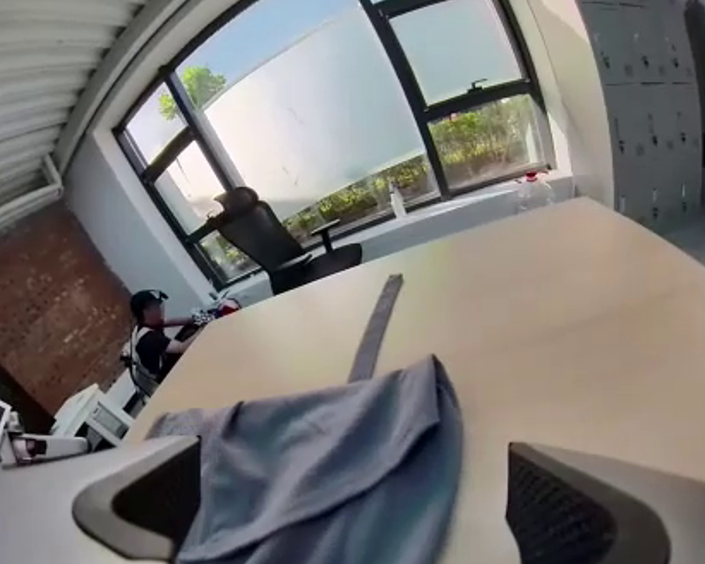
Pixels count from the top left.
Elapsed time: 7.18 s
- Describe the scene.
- A tilted wide-angle view shows a light wooden table with a grey-blue piece of fabric and a strap on it, with gripper jaws at the bottom edge. Behind it are an office chair, large dark-framed windows with greenery outside, and grey lockers on the right. A person in a dark cap is at the left near a brick wall.
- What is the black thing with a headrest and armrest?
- It is an office chair.
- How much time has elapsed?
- 7.18 s
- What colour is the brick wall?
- The brick wall is reddish-brown.
- Need to know how much deeper the spot at pixel [331, 307] is than the spot at [313, 489]. (Unit: m)
- 0.29 m
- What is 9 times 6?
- 9 times 6 is 54.
